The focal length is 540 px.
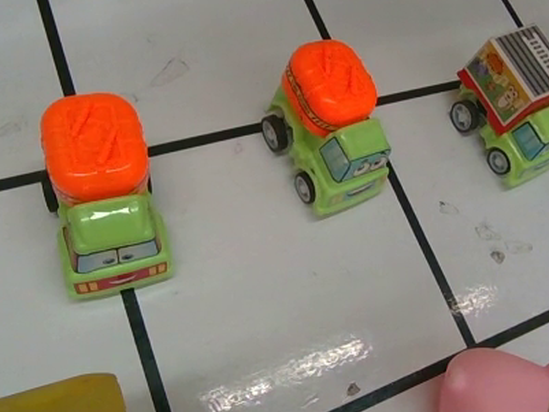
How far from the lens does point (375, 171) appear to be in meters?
0.180

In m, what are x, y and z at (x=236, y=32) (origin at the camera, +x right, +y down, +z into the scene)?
(-0.014, -0.067, 0.212)

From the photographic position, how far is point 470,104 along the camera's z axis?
20.5 cm

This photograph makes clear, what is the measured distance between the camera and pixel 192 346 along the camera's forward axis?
163mm

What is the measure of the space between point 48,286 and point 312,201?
0.276 ft

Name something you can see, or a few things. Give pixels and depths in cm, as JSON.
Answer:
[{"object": "grey roof", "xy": [534, 62], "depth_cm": 18.6}]

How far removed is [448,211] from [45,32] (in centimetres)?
15.8

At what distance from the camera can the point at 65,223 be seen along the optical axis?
153 mm

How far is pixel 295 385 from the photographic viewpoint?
0.164 metres

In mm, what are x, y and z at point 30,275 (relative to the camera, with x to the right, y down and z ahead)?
(-70, 20, 163)

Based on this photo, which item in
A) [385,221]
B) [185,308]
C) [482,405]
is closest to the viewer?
[482,405]

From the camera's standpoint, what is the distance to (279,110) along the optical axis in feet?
0.610

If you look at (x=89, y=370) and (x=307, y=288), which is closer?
(x=89, y=370)

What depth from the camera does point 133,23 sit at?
0.671 feet

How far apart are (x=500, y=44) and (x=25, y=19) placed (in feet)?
0.550

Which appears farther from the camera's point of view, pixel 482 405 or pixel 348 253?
pixel 348 253

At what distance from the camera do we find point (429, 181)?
0.202 metres

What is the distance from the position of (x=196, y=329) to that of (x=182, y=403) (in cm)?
2.1
